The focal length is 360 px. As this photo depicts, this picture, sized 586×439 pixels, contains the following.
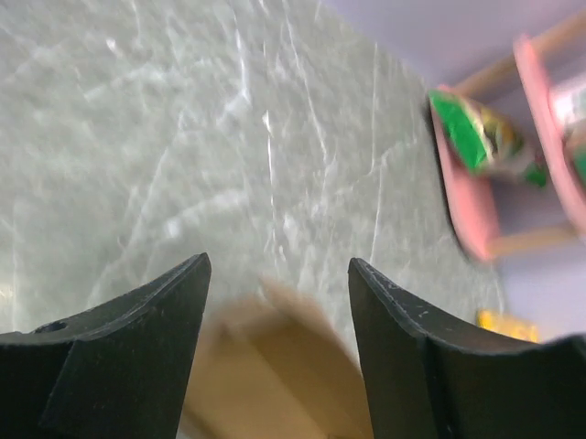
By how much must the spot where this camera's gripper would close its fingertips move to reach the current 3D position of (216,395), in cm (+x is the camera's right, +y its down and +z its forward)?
(-5.7, 12.8, 14.9)

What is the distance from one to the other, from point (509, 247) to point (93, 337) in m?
0.710

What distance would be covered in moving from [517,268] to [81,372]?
2.899 feet

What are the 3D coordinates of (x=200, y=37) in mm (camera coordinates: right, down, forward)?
(-104, -210, 405)

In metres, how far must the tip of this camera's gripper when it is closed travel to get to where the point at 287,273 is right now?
0.239

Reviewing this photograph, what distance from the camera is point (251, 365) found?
1.072ft

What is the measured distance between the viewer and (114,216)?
0.949 ft

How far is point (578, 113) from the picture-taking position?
1.875ft

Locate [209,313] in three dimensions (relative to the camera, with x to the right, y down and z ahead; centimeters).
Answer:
(-7.3, 8.1, 31.6)

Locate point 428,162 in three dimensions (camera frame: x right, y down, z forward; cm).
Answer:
(26.2, -11.4, 68.2)

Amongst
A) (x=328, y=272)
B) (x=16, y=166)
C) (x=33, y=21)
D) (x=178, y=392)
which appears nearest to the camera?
(x=178, y=392)

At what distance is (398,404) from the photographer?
0.081 metres

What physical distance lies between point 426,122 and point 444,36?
173mm

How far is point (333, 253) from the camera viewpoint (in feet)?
1.443

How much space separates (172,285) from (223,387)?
0.764 ft

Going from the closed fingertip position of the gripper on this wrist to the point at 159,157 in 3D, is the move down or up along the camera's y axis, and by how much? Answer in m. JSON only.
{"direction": "up", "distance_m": 0.077}

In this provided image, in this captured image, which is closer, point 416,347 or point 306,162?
point 416,347

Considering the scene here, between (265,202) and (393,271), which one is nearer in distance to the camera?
(265,202)

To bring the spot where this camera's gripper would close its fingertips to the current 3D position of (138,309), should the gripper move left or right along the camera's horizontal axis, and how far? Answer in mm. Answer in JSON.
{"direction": "left", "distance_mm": 32}

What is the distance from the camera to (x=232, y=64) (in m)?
0.425

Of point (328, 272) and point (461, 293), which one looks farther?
point (461, 293)

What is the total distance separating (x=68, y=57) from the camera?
30.3 centimetres

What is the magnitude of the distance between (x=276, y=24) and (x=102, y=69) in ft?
0.909

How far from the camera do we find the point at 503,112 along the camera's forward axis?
0.835 meters

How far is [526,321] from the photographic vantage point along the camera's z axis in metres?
0.742

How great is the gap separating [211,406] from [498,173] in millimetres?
707

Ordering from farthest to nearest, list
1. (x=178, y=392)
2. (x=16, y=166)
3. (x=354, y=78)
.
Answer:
1. (x=354, y=78)
2. (x=16, y=166)
3. (x=178, y=392)
